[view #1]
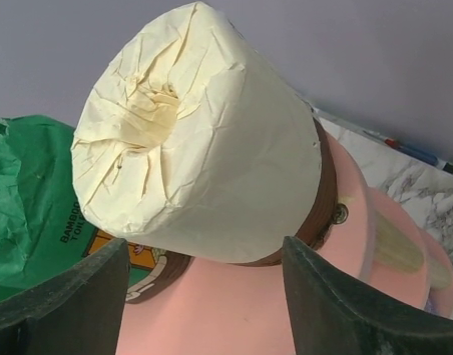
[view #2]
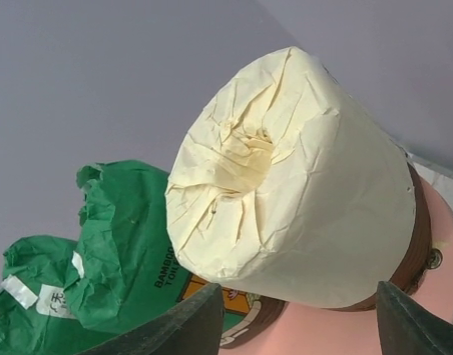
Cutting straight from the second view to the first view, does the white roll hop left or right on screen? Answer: left
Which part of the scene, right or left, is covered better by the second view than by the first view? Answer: left
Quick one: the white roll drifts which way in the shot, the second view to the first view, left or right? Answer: left
